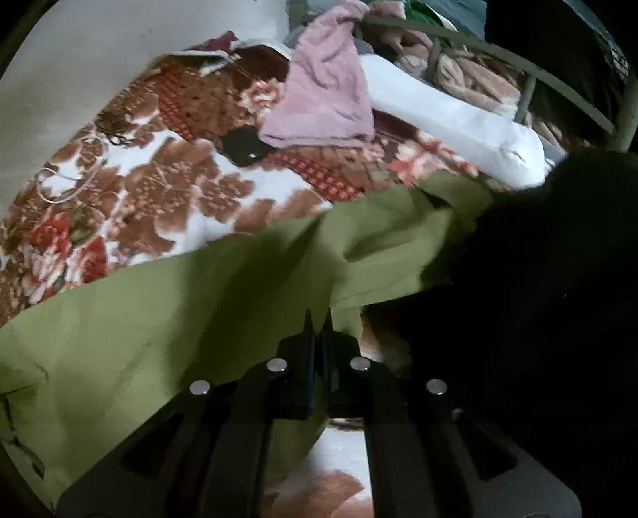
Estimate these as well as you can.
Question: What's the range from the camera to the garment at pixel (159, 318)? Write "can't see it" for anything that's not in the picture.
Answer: The distance from the camera to the garment at pixel (159, 318) is 17.4cm.

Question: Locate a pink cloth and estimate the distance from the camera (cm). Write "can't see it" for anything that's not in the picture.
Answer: (327, 92), 36.3cm

